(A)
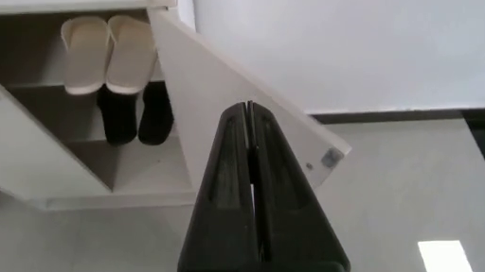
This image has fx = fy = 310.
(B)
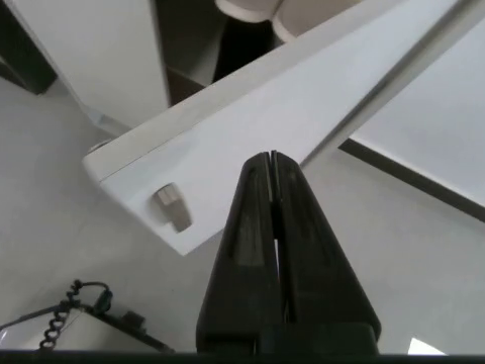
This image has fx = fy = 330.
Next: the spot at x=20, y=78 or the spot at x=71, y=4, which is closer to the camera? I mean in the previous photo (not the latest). The spot at x=71, y=4 is closer to the camera.
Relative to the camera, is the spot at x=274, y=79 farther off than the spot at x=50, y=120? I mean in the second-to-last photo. yes
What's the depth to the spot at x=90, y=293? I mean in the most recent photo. 99.7cm or so.
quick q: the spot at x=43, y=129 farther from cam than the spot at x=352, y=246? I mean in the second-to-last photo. no
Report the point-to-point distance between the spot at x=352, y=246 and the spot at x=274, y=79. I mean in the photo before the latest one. 60.8cm or so.
